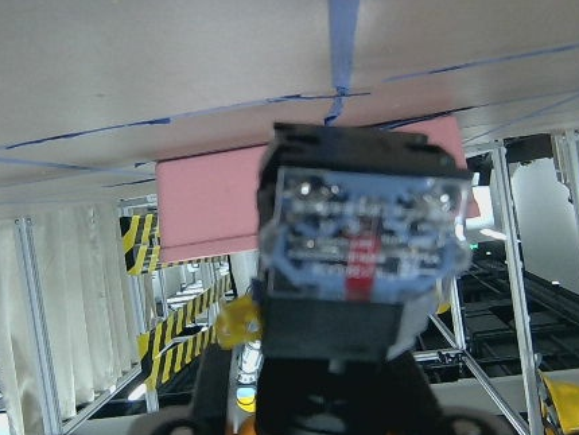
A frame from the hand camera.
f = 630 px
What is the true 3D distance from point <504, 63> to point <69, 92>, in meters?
About 0.247 m, straight-line.
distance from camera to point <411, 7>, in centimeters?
Close to 22.2 cm.
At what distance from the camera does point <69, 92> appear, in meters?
The camera is 0.271 m from point <69, 92>.
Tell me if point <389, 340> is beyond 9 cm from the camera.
Yes
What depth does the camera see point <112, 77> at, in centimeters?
The depth is 25.7 cm.
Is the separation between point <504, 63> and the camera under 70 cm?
Yes
